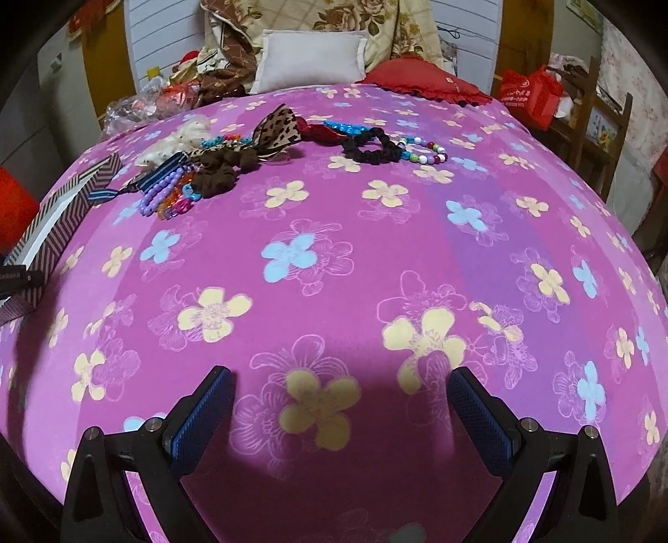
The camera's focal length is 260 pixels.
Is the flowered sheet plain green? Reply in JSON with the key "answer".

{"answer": "no"}

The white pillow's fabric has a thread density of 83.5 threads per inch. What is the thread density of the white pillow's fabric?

The white pillow's fabric has a thread density of 83.5 threads per inch.

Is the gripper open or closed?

The gripper is open.

Which is nearer to us in this shot, the spot at column 422, row 82 or the spot at column 479, row 259?

the spot at column 479, row 259

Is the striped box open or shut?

The striped box is open.

